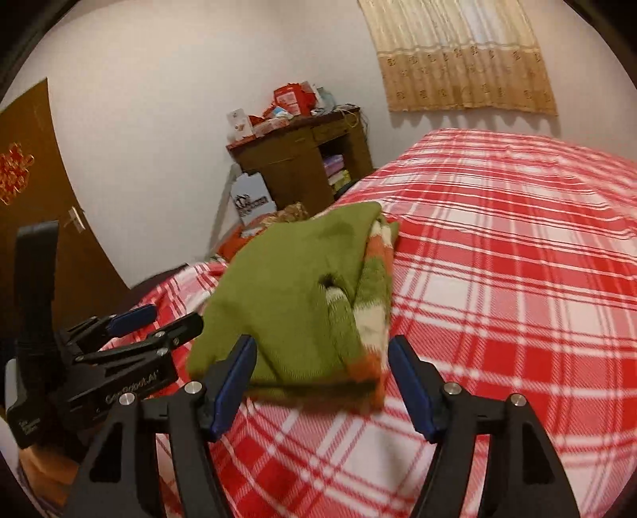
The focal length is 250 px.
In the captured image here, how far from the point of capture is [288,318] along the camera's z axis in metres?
0.19

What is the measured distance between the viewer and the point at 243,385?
92 mm

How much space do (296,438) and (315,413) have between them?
0.02m

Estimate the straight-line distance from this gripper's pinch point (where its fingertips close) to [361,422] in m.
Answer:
0.07

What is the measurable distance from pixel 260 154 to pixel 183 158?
1.715 feet

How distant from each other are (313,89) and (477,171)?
1947 millimetres

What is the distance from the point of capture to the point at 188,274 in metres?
0.38

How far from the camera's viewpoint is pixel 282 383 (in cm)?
15.9

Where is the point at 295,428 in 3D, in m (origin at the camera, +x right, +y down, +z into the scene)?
(-0.018, 0.108, 0.146)

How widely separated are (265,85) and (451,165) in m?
1.93

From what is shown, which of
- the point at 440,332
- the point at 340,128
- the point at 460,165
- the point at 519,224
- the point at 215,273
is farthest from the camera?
the point at 340,128

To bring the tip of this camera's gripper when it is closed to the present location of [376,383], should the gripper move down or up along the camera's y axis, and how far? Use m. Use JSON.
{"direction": "down", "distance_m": 0.035}

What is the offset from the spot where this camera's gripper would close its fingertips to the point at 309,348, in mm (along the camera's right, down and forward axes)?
(-9, 14, 32)

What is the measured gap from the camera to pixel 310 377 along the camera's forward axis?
147 millimetres

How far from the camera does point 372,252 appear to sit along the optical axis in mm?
233

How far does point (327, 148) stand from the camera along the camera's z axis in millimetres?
1871

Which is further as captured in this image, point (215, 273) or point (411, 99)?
point (411, 99)

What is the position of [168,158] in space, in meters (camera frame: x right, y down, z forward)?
(-0.956, -0.731, 1.194)

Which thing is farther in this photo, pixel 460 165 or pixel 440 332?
pixel 460 165

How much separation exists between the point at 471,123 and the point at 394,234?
194.0cm

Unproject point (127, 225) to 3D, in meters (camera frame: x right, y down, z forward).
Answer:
(-1.127, -0.288, 1.075)

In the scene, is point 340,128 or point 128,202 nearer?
point 128,202

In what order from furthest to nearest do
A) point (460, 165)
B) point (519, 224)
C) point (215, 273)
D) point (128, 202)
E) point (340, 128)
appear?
point (340, 128)
point (128, 202)
point (460, 165)
point (215, 273)
point (519, 224)

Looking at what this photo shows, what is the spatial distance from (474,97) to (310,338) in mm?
2028

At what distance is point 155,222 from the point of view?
4.044 feet

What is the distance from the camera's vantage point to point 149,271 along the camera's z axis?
125.0 centimetres

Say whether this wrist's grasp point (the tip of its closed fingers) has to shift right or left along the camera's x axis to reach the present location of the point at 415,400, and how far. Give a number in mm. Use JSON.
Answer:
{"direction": "right", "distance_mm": 34}
